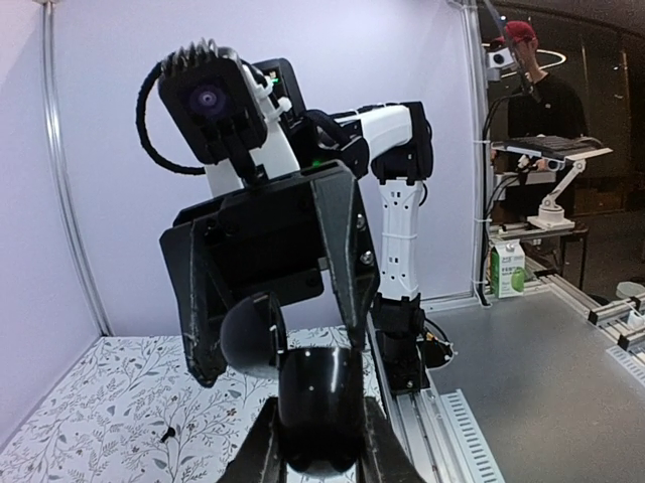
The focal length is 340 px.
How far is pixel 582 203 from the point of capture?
3.512 meters

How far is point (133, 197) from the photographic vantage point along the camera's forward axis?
0.749 metres

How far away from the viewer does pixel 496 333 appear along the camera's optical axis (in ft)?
2.105

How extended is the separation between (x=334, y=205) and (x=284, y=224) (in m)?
0.035

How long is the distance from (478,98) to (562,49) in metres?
4.050

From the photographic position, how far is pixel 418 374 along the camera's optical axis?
21.69 inches

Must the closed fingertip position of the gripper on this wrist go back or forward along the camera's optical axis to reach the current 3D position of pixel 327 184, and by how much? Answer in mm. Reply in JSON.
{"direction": "forward", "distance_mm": 65}

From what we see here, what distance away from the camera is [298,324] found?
81.0cm

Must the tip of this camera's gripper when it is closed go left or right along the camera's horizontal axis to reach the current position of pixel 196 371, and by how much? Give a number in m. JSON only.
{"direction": "left", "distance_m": 0.047}

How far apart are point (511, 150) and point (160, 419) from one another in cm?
84.8

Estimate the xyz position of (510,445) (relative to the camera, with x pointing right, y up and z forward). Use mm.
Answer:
(272, -297, 375)

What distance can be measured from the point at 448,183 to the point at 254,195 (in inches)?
26.08

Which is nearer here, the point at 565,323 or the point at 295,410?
the point at 295,410

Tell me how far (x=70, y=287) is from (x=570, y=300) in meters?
1.285

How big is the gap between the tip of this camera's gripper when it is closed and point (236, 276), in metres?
0.103

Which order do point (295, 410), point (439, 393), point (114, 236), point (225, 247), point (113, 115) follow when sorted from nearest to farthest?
point (295, 410) < point (225, 247) < point (439, 393) < point (113, 115) < point (114, 236)

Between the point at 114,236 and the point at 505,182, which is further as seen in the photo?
the point at 114,236

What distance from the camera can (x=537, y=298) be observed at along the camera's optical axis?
73.5 centimetres

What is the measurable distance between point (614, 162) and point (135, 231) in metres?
5.154

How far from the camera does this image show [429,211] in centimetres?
75.7

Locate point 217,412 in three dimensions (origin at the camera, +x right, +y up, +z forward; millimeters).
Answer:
(-177, -304, 526)

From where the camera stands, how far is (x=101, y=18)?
61.8cm

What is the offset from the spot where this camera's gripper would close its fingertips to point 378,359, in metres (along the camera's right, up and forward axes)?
(0.114, -0.186, 0.537)

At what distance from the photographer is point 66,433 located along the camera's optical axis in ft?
1.451

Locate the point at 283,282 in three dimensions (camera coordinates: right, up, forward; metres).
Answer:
(-0.020, -0.025, 0.188)

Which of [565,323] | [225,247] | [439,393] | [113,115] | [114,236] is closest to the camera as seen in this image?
[225,247]

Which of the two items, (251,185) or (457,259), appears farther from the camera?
(457,259)
